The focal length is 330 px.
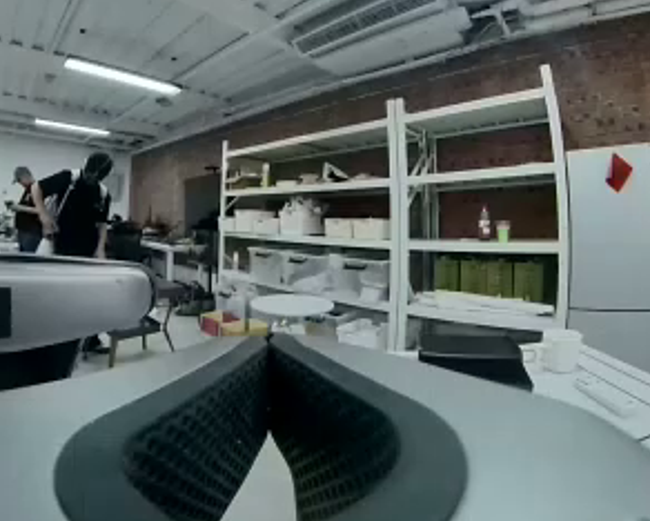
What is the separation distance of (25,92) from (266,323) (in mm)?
4740

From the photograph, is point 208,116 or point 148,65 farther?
point 208,116

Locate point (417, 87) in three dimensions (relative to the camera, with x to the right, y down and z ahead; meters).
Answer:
(0.877, -1.486, 2.732)

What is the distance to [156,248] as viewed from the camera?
444.3 cm

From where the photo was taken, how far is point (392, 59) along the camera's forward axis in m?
2.621

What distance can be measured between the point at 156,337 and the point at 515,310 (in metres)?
2.911

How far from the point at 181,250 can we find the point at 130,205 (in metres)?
2.565

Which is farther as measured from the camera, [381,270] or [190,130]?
[190,130]

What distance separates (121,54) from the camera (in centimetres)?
271.5

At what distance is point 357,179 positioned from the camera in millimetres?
2512

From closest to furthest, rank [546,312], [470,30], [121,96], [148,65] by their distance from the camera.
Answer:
1. [546,312]
2. [470,30]
3. [148,65]
4. [121,96]

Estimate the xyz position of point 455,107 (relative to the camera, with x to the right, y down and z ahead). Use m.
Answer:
(0.870, -0.930, 1.984)

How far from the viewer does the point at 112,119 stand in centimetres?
447.3

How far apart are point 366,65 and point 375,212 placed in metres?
1.363

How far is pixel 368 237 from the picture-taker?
2.490 metres

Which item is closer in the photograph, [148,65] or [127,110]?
[148,65]

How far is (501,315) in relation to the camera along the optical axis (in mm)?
1990

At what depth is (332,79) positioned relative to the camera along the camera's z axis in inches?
122.85

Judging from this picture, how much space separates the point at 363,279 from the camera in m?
2.484

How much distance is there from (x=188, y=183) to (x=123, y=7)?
8.564ft

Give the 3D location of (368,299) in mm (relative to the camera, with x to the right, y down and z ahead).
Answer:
(308, 279, 2484)

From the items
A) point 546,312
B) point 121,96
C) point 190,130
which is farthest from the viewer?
point 190,130

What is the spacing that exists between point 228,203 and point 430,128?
2295mm
